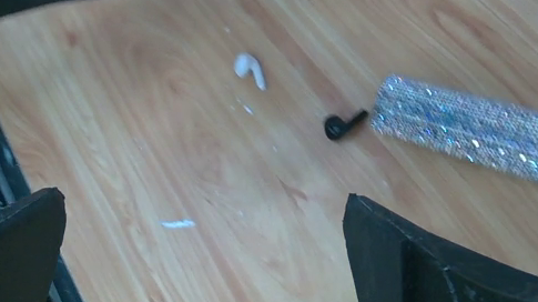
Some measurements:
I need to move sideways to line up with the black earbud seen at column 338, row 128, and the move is 0.086 m to the right.
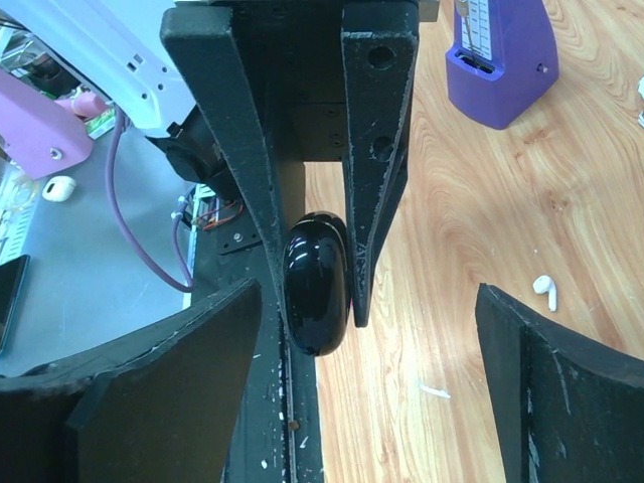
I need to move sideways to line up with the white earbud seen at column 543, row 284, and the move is 0.147 m to the right.
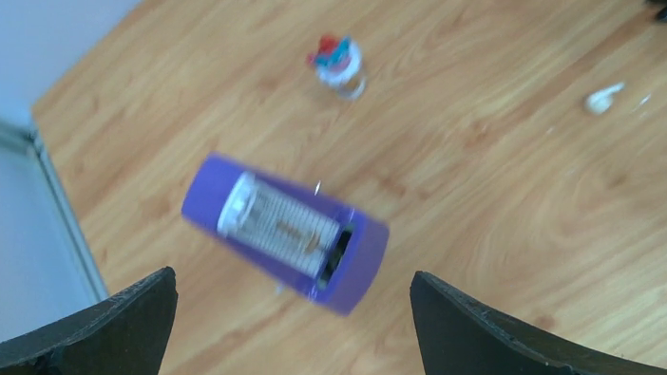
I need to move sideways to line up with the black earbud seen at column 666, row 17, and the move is 0.295 m to the right.
